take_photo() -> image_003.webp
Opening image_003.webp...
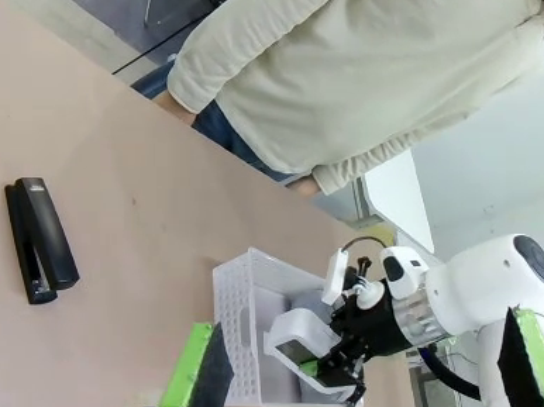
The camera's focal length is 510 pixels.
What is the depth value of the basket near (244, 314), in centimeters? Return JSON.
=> {"result_cm": 67.3}
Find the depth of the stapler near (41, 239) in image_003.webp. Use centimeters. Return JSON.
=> {"result_cm": 45.6}
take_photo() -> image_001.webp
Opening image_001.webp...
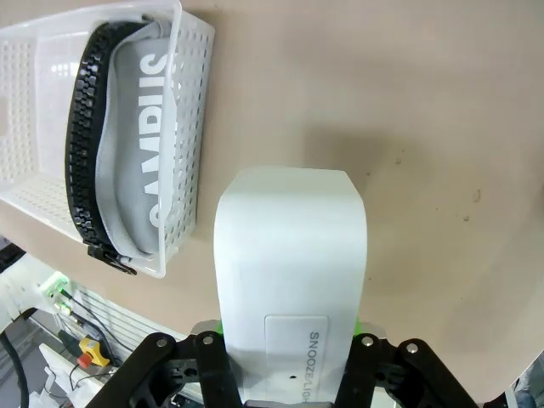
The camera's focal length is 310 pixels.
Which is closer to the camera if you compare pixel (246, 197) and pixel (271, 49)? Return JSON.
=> {"result": "pixel (246, 197)"}
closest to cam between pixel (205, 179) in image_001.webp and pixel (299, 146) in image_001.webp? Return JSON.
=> {"result": "pixel (299, 146) in image_001.webp"}
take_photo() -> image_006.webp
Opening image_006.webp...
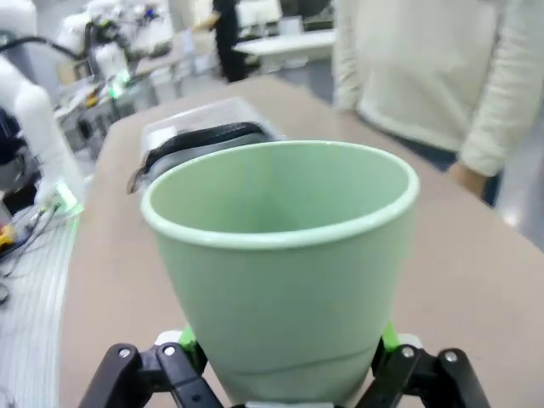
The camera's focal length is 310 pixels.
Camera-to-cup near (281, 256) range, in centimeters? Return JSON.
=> {"result_cm": 5.8}
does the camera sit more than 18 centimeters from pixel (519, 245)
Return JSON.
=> {"result": true}
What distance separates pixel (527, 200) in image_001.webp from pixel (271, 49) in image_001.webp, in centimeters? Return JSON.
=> {"result_cm": 25.1}
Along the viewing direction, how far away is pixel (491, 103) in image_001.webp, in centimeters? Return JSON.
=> {"result_cm": 18.1}
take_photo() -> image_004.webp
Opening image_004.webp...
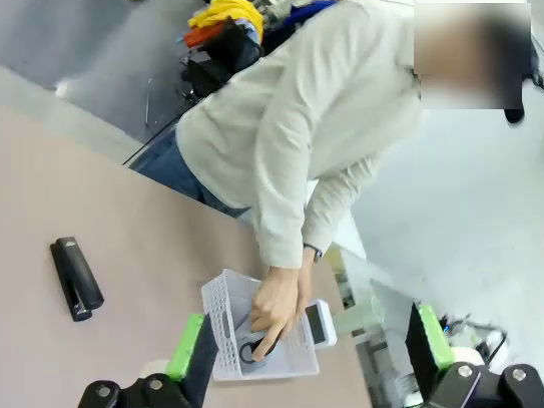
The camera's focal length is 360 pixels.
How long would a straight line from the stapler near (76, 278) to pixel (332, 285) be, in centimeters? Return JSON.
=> {"result_cm": 97.4}
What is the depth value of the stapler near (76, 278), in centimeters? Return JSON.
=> {"result_cm": 45.3}
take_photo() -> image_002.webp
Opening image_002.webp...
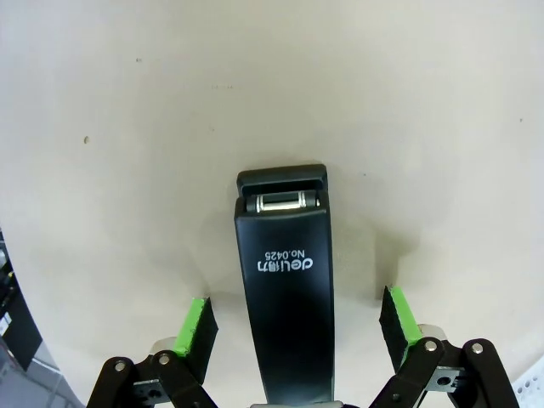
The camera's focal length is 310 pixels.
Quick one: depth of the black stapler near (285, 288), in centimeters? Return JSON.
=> {"result_cm": 10.5}
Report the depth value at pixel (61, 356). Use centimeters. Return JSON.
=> {"result_cm": 21.7}
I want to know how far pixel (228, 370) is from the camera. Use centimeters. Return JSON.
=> {"result_cm": 20.1}
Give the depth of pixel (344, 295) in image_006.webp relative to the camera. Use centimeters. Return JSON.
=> {"result_cm": 6.5}
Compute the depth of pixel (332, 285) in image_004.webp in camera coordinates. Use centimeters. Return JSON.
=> {"result_cm": 127.0}
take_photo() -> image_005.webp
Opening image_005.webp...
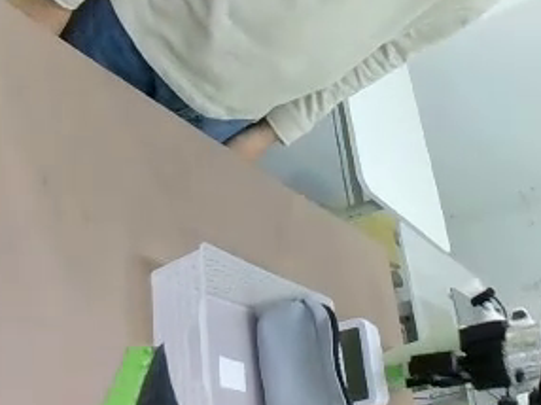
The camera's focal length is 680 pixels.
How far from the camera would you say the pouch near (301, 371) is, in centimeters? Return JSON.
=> {"result_cm": 79.0}
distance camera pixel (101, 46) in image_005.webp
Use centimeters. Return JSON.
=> {"result_cm": 82.5}
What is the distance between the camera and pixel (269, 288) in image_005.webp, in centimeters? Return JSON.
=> {"result_cm": 80.4}
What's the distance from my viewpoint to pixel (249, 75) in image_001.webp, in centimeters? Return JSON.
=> {"result_cm": 23.8}
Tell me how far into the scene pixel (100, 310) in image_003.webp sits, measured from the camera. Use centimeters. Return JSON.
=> {"result_cm": 53.0}
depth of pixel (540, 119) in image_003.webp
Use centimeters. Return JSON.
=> {"result_cm": 284.6}
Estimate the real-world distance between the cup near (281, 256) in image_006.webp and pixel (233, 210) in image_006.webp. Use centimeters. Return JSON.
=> {"result_cm": 6.9}
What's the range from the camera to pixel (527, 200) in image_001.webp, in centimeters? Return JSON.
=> {"result_cm": 19.9}
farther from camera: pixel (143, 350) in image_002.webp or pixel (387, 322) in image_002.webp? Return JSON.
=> {"result": "pixel (143, 350) in image_002.webp"}
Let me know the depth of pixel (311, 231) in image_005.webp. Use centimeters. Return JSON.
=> {"result_cm": 107.9}
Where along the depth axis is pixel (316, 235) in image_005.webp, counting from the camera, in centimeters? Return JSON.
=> {"result_cm": 109.1}
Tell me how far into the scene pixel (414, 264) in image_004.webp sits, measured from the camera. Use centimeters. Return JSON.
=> {"result_cm": 362.4}
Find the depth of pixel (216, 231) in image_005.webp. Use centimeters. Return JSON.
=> {"result_cm": 84.5}
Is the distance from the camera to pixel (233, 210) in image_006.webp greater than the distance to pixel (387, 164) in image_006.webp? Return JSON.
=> {"result": true}
